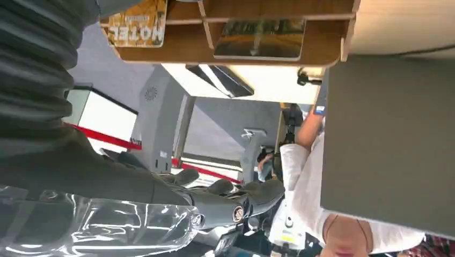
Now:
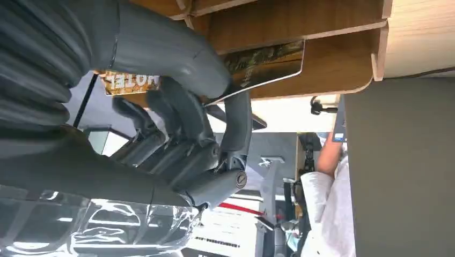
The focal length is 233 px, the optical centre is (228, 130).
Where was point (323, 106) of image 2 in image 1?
[309, 78]
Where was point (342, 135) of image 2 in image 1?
[323, 108]
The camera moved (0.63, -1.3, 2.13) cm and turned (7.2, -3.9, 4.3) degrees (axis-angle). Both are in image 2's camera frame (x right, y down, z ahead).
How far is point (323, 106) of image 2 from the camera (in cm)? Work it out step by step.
Match in image 1: (309, 78)
Lens distortion: small
Corrected for the turn = (309, 78) rotated by (-7.2, 3.9, -4.3) degrees = (322, 101)
Parallax in y = 101 - 106 = -5 px, too small to triangulate
Depth ~ 39.9 cm
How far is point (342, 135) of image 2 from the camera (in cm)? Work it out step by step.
Match in image 1: (323, 108)
Lens distortion: small
Corrected for the turn = (323, 108) rotated by (-7.2, 3.9, -4.3) degrees = (341, 129)
Parallax in y = 129 - 135 = -6 px, too small to triangulate
Depth ~ 46.4 cm
